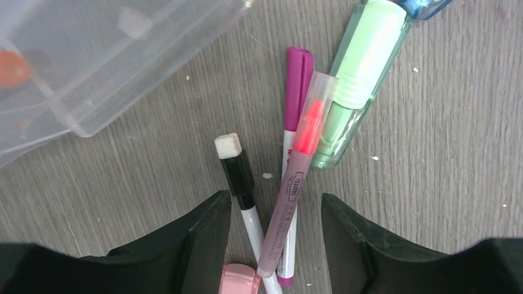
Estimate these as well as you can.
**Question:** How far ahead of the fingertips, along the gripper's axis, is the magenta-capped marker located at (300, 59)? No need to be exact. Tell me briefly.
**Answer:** 46 millimetres or so.

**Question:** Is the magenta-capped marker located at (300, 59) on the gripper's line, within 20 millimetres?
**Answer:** Nope.

